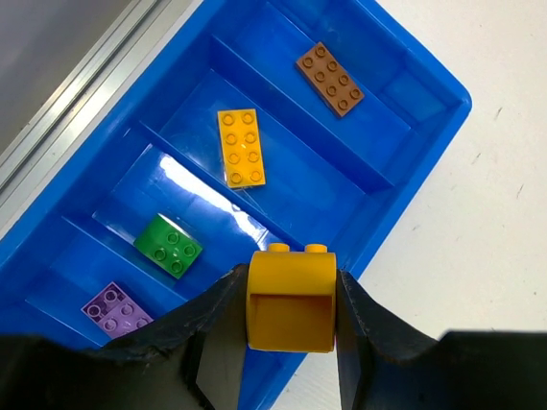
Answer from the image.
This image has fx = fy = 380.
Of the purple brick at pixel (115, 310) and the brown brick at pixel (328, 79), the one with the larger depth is the brown brick.
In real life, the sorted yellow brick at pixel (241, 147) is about 6.3 centimeters long.
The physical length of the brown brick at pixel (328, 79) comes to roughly 6.3 centimeters.
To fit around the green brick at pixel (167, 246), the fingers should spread 4.6 centimeters.
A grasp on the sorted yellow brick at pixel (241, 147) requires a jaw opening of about 3.1 centimeters.
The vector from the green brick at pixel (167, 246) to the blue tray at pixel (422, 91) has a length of 24.2 centimeters.
